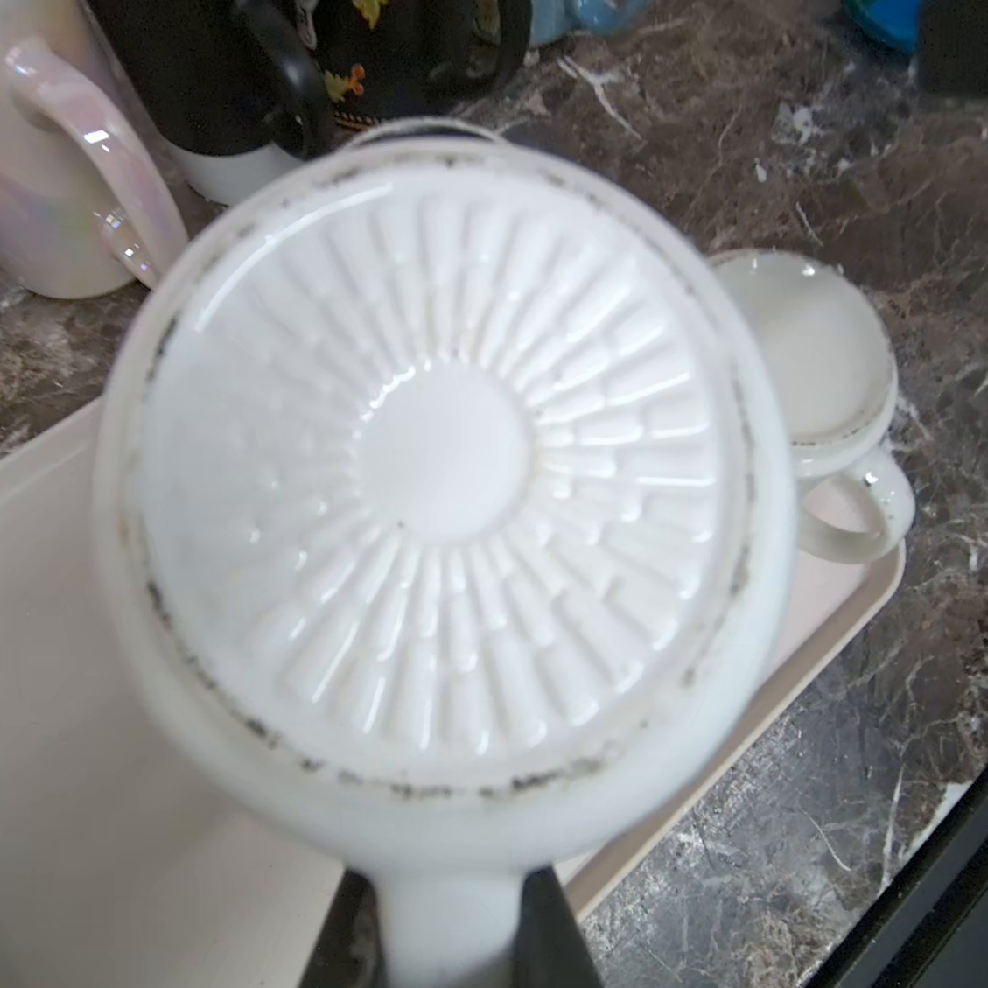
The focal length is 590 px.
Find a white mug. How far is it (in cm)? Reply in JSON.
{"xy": [449, 473], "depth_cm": 7.1}
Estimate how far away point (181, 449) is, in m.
0.07
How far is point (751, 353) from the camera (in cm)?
7.2
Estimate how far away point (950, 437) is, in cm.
27.9
